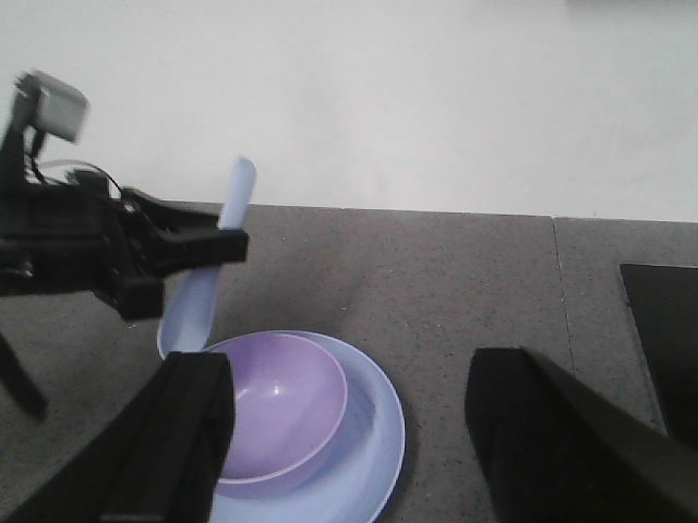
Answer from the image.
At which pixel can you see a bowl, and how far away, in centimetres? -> <278, 398>, 45.7 centimetres
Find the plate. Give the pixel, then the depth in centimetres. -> <381, 437>, 41.4 centimetres
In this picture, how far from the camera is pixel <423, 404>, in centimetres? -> 45.9 centimetres.
